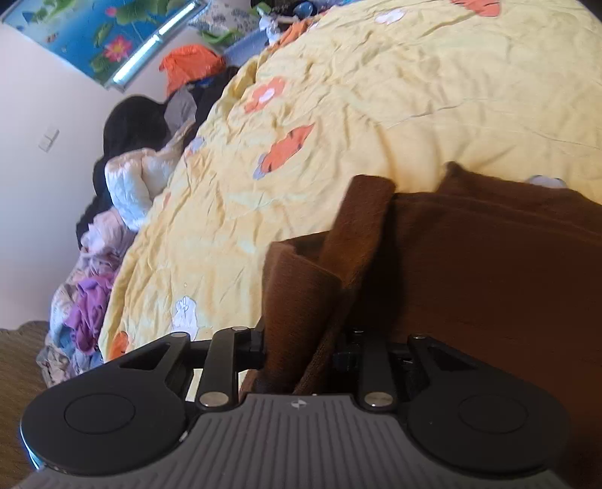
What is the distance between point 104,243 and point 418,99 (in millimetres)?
827

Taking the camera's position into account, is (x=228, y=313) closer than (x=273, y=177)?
Yes

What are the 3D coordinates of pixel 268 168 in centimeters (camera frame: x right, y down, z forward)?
(-3.6, -10.1, 32.5)

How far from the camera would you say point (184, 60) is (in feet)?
3.595

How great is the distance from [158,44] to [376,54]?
7.219 ft

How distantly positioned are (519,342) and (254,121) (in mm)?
441

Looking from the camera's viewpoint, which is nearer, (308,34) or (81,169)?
(308,34)

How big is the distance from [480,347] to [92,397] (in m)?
0.144

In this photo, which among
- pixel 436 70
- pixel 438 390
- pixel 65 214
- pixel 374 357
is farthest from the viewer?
pixel 65 214

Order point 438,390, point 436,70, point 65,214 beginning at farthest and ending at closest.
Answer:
point 65,214 → point 436,70 → point 438,390

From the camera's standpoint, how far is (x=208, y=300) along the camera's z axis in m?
0.294

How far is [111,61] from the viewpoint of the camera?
134.8cm

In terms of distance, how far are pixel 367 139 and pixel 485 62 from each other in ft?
0.524

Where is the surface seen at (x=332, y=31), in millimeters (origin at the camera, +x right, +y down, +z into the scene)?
(66, -425, 413)

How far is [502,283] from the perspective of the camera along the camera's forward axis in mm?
105

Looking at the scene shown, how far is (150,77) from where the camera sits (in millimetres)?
1607

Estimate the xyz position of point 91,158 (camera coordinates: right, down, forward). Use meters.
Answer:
(-1.474, -0.664, 1.509)

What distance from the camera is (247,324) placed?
242 millimetres

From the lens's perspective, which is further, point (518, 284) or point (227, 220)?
point (227, 220)

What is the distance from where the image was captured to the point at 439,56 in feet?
0.731

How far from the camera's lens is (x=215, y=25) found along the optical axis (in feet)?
5.288

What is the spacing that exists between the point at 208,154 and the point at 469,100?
16.93 inches

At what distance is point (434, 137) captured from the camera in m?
0.196
